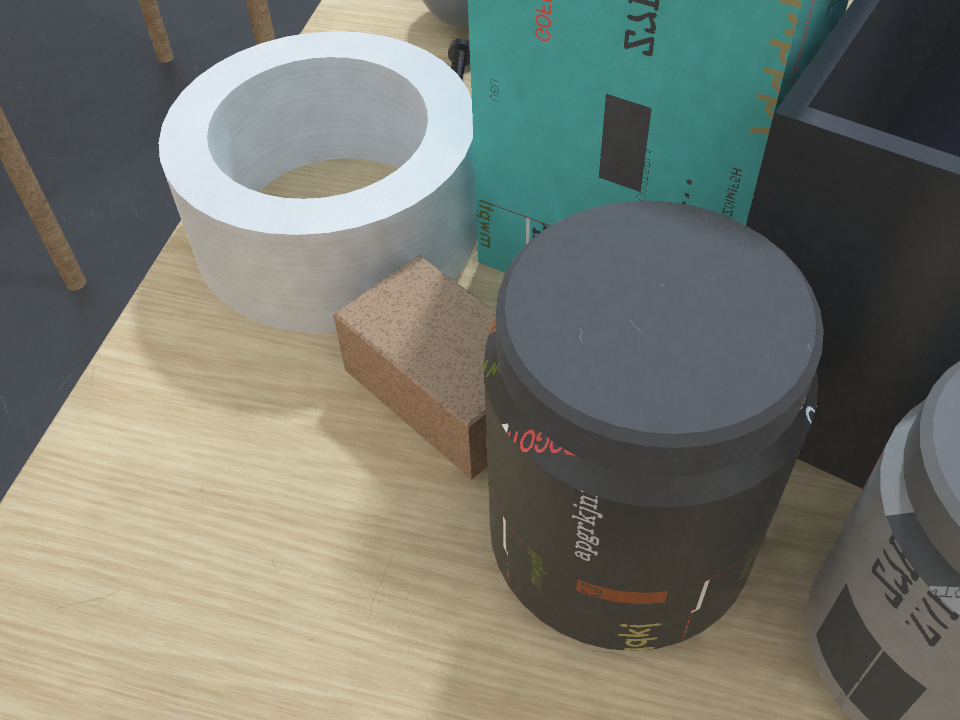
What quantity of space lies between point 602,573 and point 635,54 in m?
0.136

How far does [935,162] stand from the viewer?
21.8cm

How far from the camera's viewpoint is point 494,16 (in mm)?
283

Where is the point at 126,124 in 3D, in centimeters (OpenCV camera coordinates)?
(-58.3, -38.8, 165.1)

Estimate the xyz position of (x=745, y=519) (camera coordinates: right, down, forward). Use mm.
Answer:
(60, 36, 224)

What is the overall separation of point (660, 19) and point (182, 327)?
0.195m

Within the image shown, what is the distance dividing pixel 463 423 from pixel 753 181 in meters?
0.106

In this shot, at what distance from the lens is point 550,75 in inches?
11.32

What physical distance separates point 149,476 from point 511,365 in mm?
156

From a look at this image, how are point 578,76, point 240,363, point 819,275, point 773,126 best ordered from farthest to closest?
point 240,363, point 578,76, point 819,275, point 773,126

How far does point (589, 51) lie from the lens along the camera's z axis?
27.5 centimetres

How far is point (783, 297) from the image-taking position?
0.218m

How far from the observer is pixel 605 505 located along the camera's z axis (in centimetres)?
21.3

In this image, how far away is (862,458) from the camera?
296 mm

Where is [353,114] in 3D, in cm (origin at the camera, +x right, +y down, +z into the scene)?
(-4.9, -9.5, 38.8)

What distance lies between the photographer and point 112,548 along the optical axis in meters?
0.300

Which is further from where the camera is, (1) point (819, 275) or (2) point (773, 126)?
(1) point (819, 275)

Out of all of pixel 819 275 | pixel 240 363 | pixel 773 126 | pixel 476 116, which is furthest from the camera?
pixel 240 363

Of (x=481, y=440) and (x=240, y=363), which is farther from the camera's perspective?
(x=240, y=363)

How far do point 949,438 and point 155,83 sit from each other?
1721mm

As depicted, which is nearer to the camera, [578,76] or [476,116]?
[578,76]

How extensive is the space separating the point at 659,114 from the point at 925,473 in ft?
0.413

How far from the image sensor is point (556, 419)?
0.204m
